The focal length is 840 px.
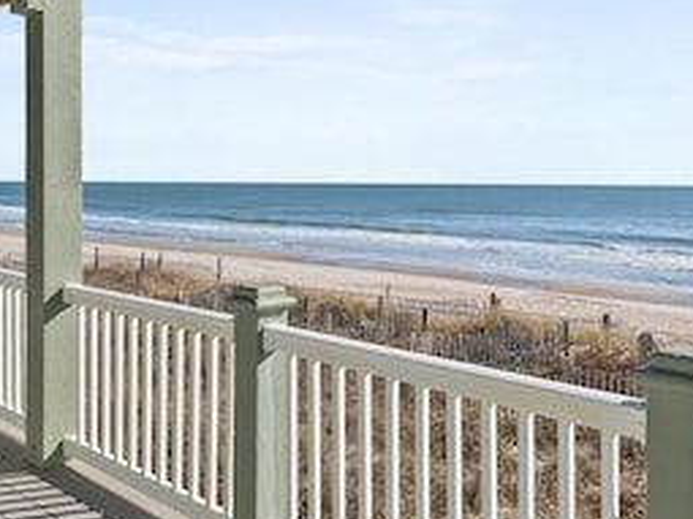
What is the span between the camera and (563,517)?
2.04m

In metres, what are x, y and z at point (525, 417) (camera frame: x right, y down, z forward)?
(0.43, 0.37, 2.09)

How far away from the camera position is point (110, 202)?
62.0 m

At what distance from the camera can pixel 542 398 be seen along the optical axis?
79.8 inches

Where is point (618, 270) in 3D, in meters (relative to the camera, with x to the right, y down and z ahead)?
(8.36, 0.25, 26.44)

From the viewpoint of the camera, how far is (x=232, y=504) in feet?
9.68

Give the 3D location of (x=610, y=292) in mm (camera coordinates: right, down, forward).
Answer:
(6740, 766, 22013)

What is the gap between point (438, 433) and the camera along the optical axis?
8.50 metres

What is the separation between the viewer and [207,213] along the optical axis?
166ft

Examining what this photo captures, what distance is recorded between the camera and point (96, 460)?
3.75 meters

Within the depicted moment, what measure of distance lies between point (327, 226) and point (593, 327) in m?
27.8

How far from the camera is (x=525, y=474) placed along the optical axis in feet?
7.01

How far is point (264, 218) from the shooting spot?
1843 inches

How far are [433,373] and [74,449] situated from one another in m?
2.22
